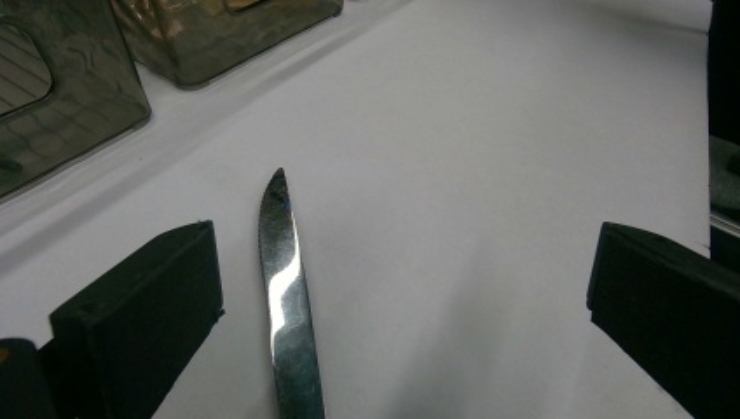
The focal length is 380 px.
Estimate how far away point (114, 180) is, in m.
0.16
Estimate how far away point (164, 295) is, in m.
0.07
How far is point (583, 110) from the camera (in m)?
0.24
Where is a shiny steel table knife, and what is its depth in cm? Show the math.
Location: (287, 306)
Endpoints: (267, 297), (307, 292)
Size in the image = sqrt((307 - 267)^2 + (297 - 292)^2) = 40 px
Physical size: about 1.4 cm
Depth = focal length * physical size / size in the image = 380 * 1.4 / 40 = 13.3 cm
